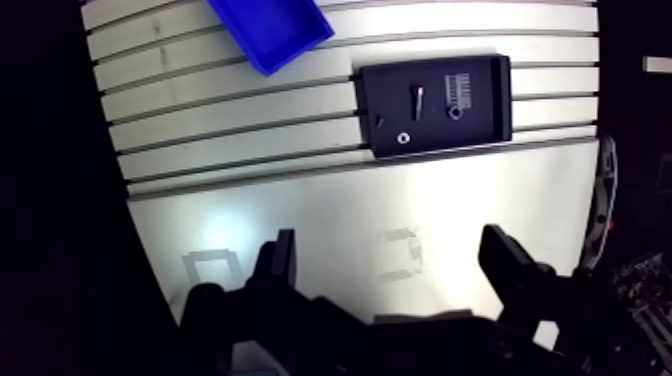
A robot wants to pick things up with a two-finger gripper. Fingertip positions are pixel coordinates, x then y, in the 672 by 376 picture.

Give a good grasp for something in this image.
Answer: [[433, 50], [436, 71]]

